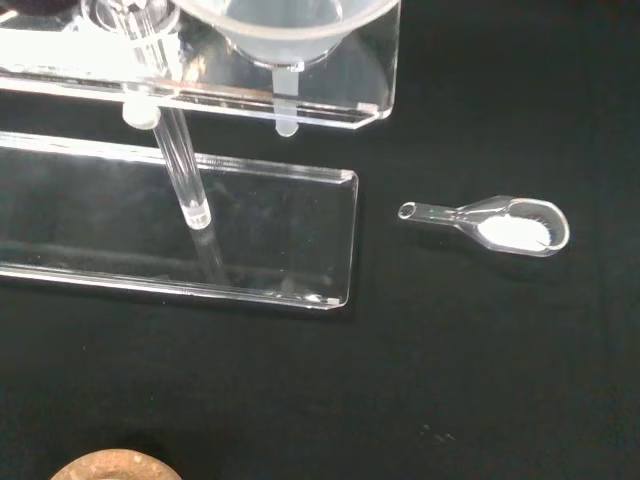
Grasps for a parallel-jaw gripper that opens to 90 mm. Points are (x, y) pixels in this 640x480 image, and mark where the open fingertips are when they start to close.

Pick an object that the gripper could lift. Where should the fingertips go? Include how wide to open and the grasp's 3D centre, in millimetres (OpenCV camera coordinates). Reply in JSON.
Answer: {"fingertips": [[503, 254], [515, 190]], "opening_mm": 48, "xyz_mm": [120, -13, 396]}

